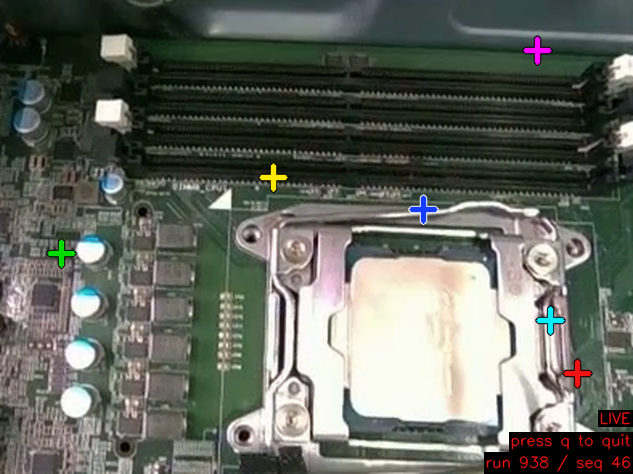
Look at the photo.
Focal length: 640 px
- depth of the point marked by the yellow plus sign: 19 centimetres
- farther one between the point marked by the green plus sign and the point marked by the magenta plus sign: the point marked by the magenta plus sign
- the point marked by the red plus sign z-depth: 19 centimetres
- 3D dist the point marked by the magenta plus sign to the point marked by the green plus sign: 16 centimetres
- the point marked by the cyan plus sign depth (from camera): 18 centimetres
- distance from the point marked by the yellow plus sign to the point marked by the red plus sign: 10 centimetres
